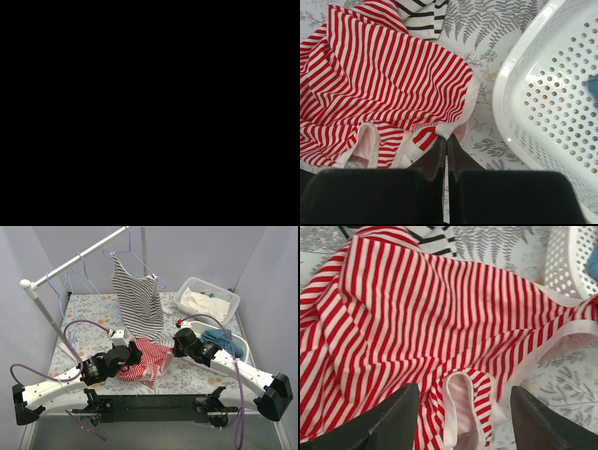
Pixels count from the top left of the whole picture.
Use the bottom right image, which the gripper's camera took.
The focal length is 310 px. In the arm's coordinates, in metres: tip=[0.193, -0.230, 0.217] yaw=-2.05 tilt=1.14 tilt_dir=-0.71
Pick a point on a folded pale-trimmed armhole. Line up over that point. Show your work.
Folded pale-trimmed armhole: pixel (465, 428)
Going straight down, the gripper lands at: (382, 407)
Offset right in the image ≈ 0.070 m
Offset up in the image ≈ -0.020 m
Image right, in the arm's axes = (cos(yaw), sin(yaw)) = (cos(-2.05), sin(-2.05)) = (-0.461, -0.887)
Image up, in the arm's axes = (-sin(yaw), cos(yaw)) = (0.887, -0.461)
Move = offset right * image right + offset up * image up = 0.070 * (-0.461, -0.887) + (-0.020) * (0.887, -0.461) = (-0.050, -0.053) m
Target = tip + move = (0.193, -0.230) + (-0.050, -0.053) = (0.143, -0.283) m
Length of the move = sqrt((-0.050)^2 + (-0.053)^2) = 0.073 m
Already lined up (within 0.02 m)? 0.073 >= 0.02, so no
